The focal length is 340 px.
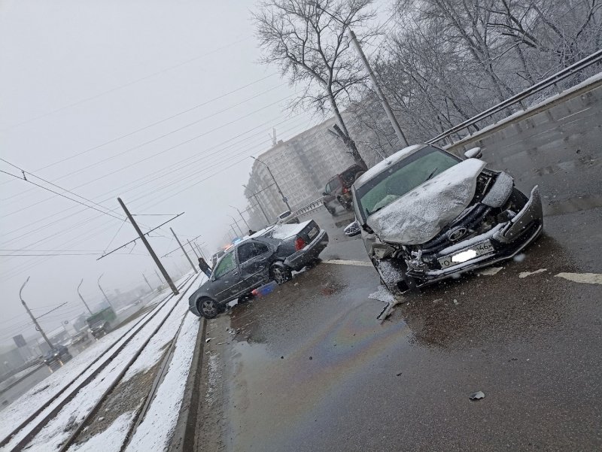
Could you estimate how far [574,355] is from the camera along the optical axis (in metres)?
2.49

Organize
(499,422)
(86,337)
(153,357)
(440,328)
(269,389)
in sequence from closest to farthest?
(499,422) < (440,328) < (269,389) < (153,357) < (86,337)

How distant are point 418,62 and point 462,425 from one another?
77.0 ft

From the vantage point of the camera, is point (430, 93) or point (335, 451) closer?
point (335, 451)

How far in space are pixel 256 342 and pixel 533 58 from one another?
1977cm

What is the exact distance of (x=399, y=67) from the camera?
2247 cm

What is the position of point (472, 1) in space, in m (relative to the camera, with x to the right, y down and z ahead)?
(8.43, -11.04, 16.72)

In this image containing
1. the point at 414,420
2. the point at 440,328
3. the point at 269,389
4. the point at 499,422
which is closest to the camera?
the point at 499,422

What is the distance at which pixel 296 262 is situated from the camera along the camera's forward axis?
901 centimetres

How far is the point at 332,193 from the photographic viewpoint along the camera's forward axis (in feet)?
56.8

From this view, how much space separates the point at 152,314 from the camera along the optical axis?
68.9ft

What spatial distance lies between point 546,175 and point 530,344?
5241 mm

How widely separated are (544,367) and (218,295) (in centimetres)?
870

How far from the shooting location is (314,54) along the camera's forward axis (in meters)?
23.3

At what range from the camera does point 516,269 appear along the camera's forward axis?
3943 mm

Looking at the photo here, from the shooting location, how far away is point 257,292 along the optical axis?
35.1ft

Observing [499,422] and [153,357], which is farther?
[153,357]

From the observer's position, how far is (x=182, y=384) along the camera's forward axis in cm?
570

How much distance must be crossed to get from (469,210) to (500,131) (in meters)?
12.6

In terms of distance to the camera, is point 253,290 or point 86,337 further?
point 86,337

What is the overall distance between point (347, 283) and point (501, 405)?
4.39m

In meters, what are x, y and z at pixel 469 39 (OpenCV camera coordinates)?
(8.78, -9.75, 17.73)

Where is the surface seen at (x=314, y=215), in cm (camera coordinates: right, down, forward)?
(103, -78, 2508)
